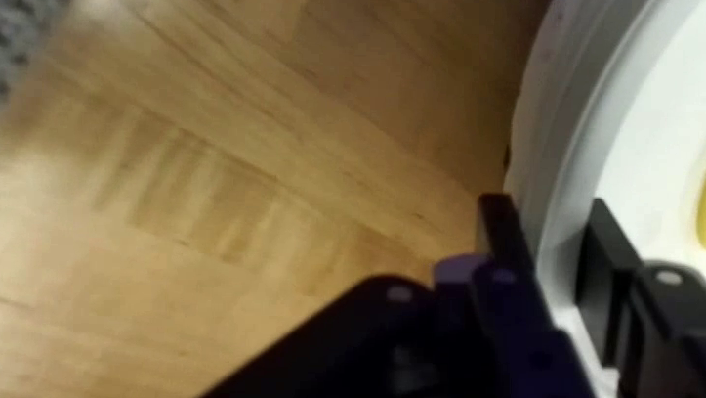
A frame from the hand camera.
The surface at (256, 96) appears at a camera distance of 182 millimetres.
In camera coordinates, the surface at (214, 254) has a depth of 192 millimetres.
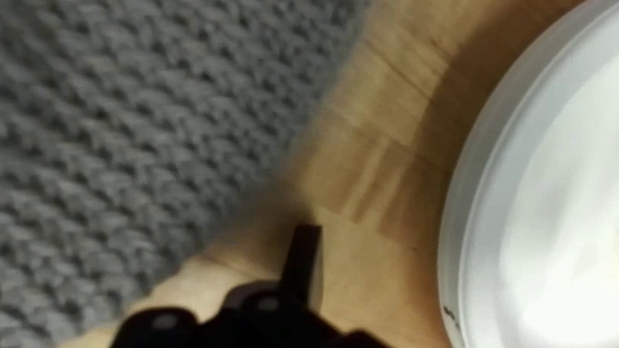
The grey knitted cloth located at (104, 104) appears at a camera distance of 118 millimetres.
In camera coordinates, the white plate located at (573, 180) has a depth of 160 millimetres.
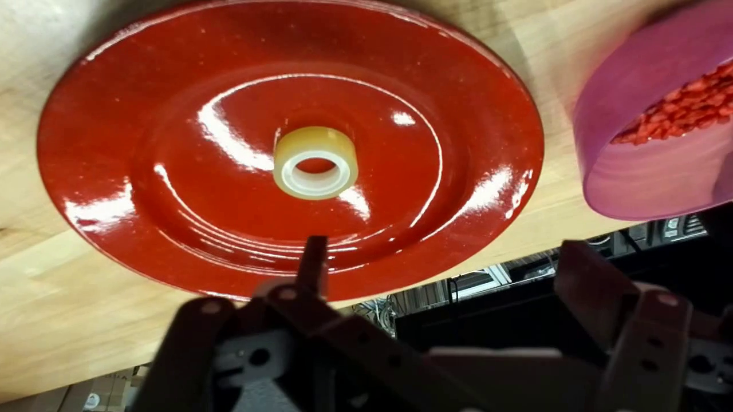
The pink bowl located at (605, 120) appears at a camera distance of 190 millimetres.
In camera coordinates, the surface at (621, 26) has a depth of 190 millimetres.
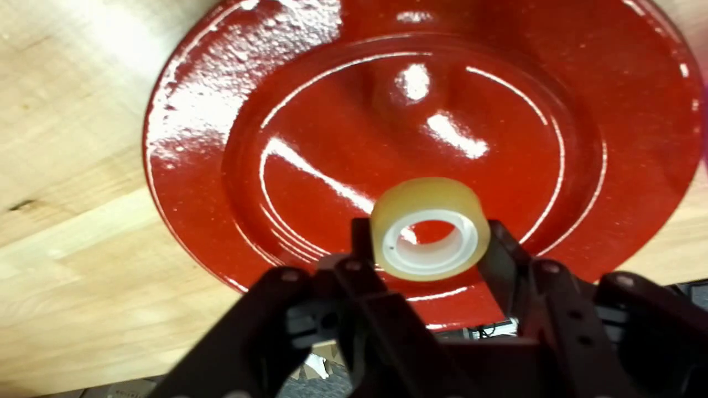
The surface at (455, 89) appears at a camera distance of 181 millimetres.
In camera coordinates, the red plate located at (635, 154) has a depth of 180 millimetres.
